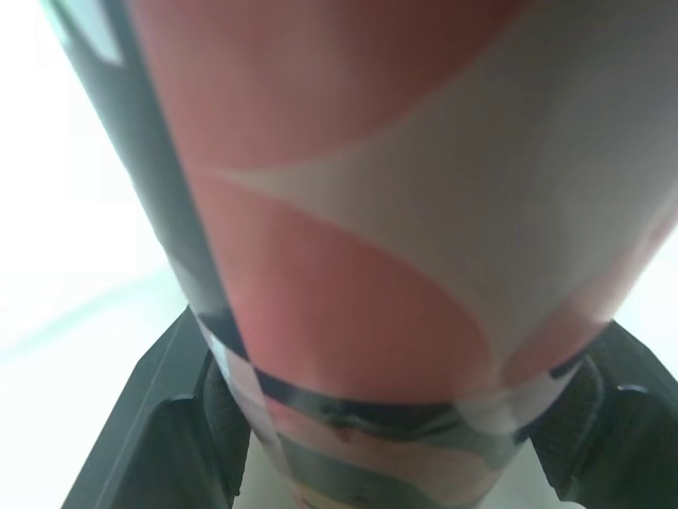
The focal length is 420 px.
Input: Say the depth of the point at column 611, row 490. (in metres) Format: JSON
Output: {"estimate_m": 0.061}
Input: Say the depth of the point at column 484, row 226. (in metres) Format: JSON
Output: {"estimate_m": 0.042}
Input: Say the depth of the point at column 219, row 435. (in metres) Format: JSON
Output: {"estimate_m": 0.064}
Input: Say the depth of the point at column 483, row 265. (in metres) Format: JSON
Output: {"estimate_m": 0.045}
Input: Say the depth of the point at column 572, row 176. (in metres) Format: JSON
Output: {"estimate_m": 0.040}
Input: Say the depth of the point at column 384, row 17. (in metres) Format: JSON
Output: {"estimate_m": 0.032}
